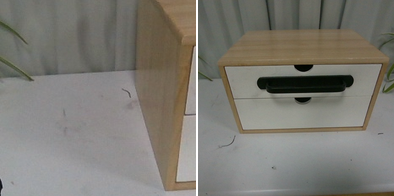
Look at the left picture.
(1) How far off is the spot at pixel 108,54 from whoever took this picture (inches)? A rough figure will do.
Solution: Roughly 27 in from the viewpoint.
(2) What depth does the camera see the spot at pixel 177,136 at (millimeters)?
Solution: It's about 375 mm away.
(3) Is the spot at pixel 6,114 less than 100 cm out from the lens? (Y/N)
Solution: Y
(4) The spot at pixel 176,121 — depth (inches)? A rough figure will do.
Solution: About 14 in.
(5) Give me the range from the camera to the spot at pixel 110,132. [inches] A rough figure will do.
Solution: About 21 in.
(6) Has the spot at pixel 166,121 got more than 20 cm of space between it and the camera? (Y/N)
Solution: Y
